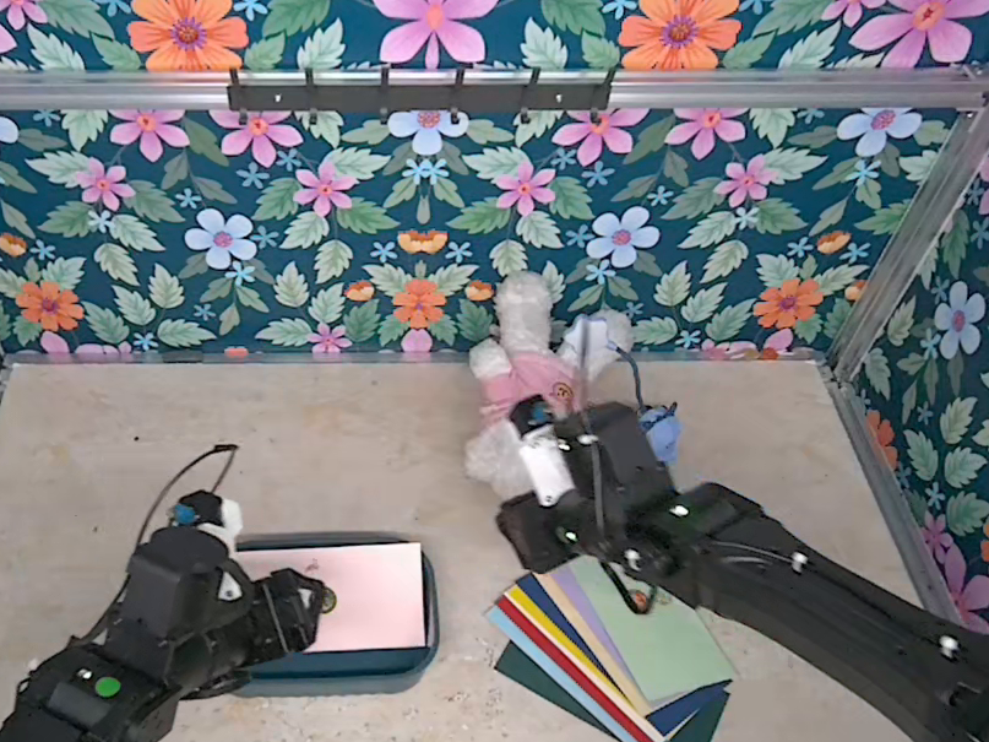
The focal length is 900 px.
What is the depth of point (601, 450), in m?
0.67
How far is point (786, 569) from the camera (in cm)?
56.6
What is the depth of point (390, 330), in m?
1.23
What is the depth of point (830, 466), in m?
1.11
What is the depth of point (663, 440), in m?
1.04
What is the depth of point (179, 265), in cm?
115.1
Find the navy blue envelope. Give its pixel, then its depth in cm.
(664, 719), 89.5 cm
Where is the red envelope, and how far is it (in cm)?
(511, 610), 97.9 cm
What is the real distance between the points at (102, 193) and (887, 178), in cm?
92.5
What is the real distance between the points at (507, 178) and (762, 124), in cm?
28.5
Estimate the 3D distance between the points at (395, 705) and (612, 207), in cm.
63.9
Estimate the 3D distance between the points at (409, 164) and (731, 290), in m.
0.46
